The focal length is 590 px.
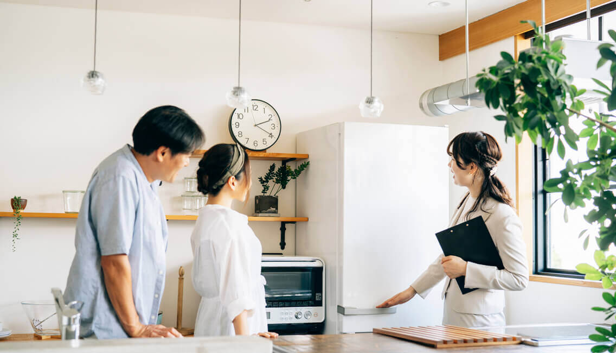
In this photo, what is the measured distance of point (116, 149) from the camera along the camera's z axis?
3.48 meters

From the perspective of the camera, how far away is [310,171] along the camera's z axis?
11.8ft

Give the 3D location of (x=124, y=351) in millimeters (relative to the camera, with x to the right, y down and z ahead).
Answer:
(-315, 300, 1008)

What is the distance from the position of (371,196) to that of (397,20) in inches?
50.7

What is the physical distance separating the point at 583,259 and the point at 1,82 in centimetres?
341

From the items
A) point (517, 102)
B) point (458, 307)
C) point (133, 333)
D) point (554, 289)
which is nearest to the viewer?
point (517, 102)

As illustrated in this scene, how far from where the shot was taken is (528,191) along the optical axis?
11.3ft

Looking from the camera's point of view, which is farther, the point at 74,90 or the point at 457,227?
the point at 74,90

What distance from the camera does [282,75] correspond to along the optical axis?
151 inches

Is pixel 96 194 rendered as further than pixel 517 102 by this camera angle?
Yes

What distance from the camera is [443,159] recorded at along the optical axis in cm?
340

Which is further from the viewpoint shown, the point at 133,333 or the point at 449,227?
the point at 449,227

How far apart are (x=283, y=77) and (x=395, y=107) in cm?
81

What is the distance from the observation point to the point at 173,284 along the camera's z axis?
11.6 feet

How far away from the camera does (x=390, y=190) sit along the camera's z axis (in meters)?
3.27

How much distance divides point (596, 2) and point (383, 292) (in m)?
1.88

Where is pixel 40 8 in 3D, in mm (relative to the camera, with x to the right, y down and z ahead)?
(-1580, -991, 3461)

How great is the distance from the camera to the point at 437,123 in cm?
411

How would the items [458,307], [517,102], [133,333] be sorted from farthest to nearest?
1. [458,307]
2. [133,333]
3. [517,102]

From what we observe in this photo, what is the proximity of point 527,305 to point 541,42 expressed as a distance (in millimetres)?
2657

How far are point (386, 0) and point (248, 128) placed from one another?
1125mm

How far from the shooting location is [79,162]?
3.46m

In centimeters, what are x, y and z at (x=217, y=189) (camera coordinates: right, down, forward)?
(-32, 4, 205)
